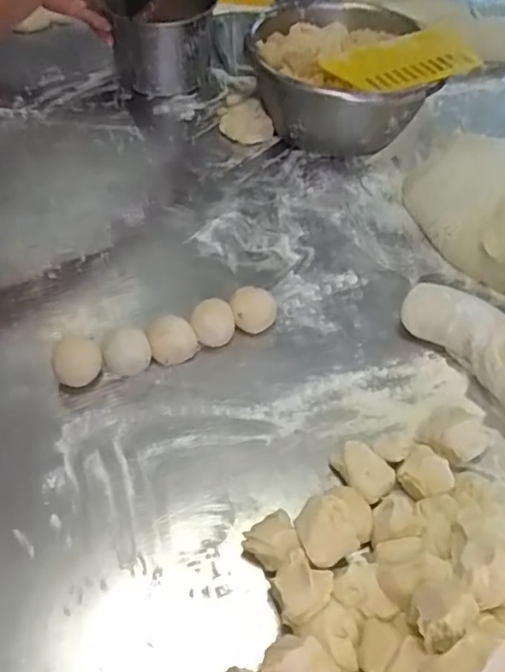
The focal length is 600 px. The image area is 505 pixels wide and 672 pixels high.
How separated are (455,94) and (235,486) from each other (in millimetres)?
734

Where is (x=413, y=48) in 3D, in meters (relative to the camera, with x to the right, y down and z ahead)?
(0.207, -0.371, 0.810)

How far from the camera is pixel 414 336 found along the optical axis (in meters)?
0.602

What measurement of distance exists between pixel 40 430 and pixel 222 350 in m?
0.185

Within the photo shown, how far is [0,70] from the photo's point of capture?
2.870 ft

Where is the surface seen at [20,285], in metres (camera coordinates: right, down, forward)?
(-0.240, -0.051, 0.607)

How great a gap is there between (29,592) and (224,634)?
5.78 inches

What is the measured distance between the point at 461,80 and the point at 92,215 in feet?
2.047

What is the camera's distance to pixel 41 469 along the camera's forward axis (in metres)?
0.481

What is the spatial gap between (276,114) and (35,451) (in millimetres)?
568

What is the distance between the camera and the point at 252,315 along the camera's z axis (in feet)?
1.932

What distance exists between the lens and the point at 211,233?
0.688 metres

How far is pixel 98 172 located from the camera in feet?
2.420

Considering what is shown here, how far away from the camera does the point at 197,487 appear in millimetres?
488

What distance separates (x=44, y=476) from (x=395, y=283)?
408 mm

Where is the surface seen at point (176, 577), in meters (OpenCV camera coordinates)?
(-0.057, 0.183, 0.440)

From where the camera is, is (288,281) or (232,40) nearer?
(288,281)

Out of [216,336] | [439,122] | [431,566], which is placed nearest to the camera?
[431,566]

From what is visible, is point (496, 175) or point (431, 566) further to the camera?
point (496, 175)

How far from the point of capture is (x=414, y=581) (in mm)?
407

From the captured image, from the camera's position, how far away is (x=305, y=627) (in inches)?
16.02

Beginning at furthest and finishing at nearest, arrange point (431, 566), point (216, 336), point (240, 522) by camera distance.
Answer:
point (216, 336)
point (240, 522)
point (431, 566)

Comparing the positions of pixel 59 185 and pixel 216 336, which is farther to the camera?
pixel 59 185
